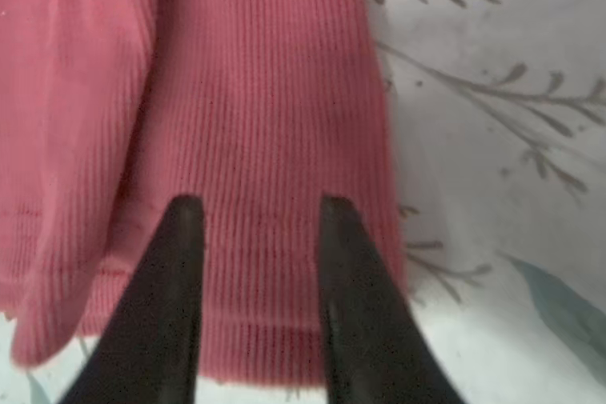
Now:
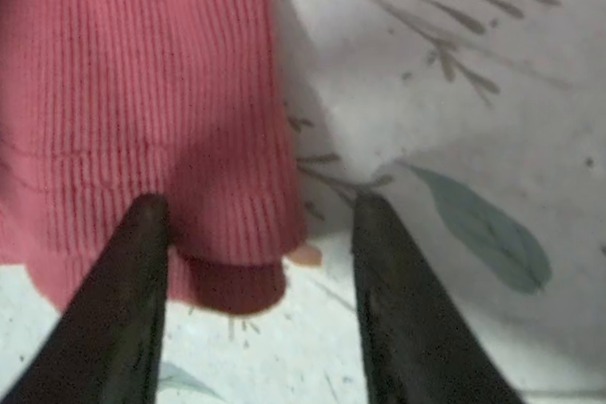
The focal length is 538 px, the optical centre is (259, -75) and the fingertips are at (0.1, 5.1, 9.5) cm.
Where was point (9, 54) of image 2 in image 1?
[158, 124]
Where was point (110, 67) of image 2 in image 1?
[240, 143]
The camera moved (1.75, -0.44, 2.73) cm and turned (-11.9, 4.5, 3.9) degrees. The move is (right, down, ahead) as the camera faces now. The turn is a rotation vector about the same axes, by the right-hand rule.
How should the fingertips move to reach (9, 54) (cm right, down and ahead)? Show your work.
Same point in image 1: (158, 124)
Lens distortion: small
Corrected for the turn = (158, 124) rotated by (11.9, -4.5, -3.9) degrees = (130, 14)
Shift in x = 130 - 9 = 121 px
Pixels from centre = 130 - 259 = -129 px
Depth = (focal length × move right - pixels from centre × move ahead) / shift = (538 × 1.75 - (-129) × 2.73) / 121 = (941.5 - (-352.17)) / 121 = 1293.67 / 121 = 10.7 cm
Right of the camera ≈ -5.0 cm
Down from the camera ≈ 2.4 cm
Offset = (right, down, depth) - fingertips = (-5.0, 2.4, 10.7) - (0.1, 5.1, 9.5) = (-5.1, -2.7, 1.2) cm
Would the fingertips close on that exact spot? no
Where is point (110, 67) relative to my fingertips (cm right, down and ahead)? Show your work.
Same point in image 1: (240, 143)
Lens distortion: small
Corrected for the turn = (240, 143) rotated by (11.9, -4.5, -3.9) degrees = (210, 24)
Shift in x = 210 - 110 = 100 px
Pixels from centre = 210 - 259 = -49 px
Depth = (focal length × move right - pixels from centre × move ahead) / shift = (538 × 1.75 - (-49) × 2.73) / 100 = (941.5 - (-133.77)) / 100 = 1075.27 / 100 = 10.8 cm
Right of the camera ≈ -3.0 cm
Down from the camera ≈ 2.7 cm
Offset = (right, down, depth) - fingertips = (-3.0, 2.7, 10.8) - (0.1, 5.1, 9.5) = (-3.1, -2.4, 1.3) cm
Would the fingertips close on that exact spot? no
